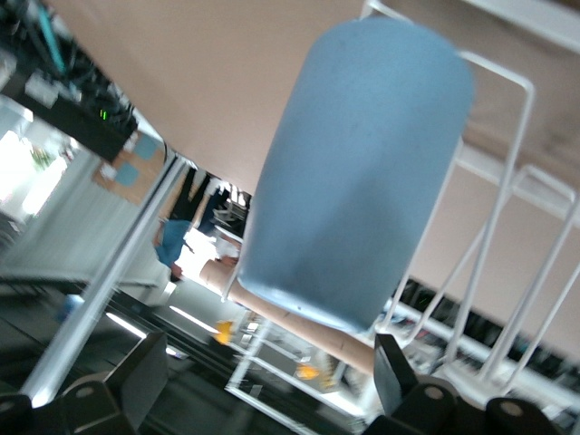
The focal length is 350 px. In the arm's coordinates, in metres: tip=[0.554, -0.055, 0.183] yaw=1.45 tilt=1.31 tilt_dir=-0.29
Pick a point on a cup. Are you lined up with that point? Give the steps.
Cup: pixel (353, 172)
Spot straight below the gripper: (438, 48)
Error right in the image ~ -0.005 m
Error up in the image ~ 0.061 m (measured in the arm's xy plane; from this camera angle, the point appears below the landing spot)
Image right, in the arm's axes = (cos(yaw), sin(yaw)) = (cos(1.45), sin(1.45)) = (0.121, 0.993)
Image up, in the arm's axes = (-sin(yaw), cos(yaw)) = (-0.993, 0.121)
Move = error right * image right + error up * image up = -0.005 * (0.121, 0.993) + 0.061 * (-0.993, 0.121) = (-0.061, 0.002) m
Goal = tip + move = (0.554, -0.055) + (-0.061, 0.002) = (0.493, -0.053) m
Distance to move = sqrt((-0.061)**2 + 0.002**2) = 0.061 m
Lined up (within 0.02 m)? 0.061 >= 0.02, so no
